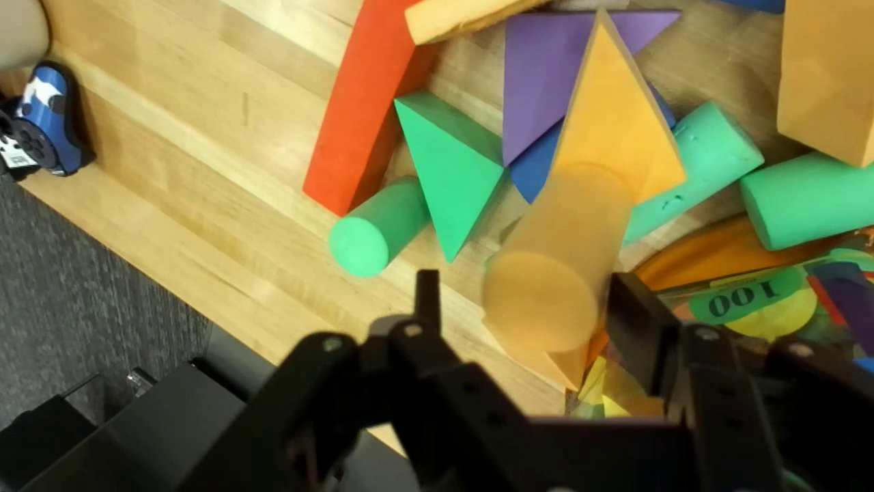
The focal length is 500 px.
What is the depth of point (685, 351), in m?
0.116
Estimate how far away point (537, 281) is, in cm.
15.9
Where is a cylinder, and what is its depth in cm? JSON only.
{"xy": [371, 234], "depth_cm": 27.9}
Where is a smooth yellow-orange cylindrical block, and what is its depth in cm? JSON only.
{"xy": [547, 275], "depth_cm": 15.7}
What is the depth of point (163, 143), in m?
0.423
